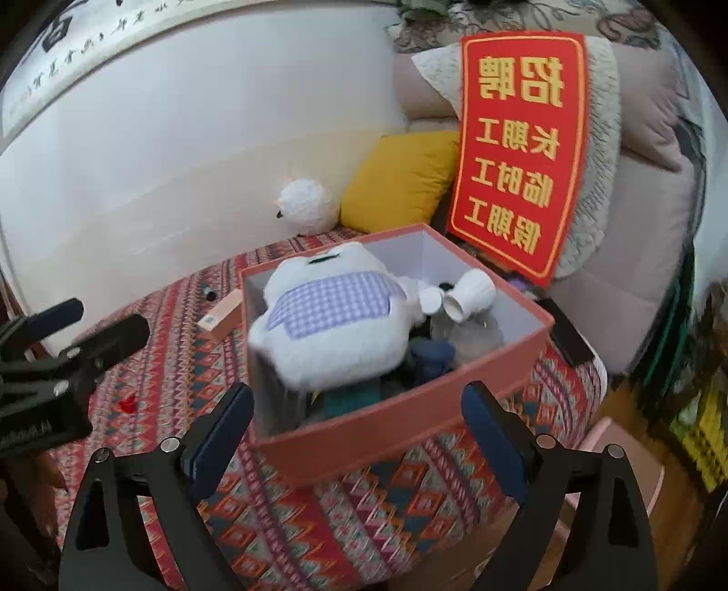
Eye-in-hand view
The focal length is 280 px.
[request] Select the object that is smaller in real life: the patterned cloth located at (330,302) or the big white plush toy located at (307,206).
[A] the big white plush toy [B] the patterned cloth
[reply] B
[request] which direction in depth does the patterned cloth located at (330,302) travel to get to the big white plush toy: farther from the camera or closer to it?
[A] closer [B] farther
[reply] B
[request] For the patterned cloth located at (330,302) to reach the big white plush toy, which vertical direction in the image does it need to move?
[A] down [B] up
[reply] B
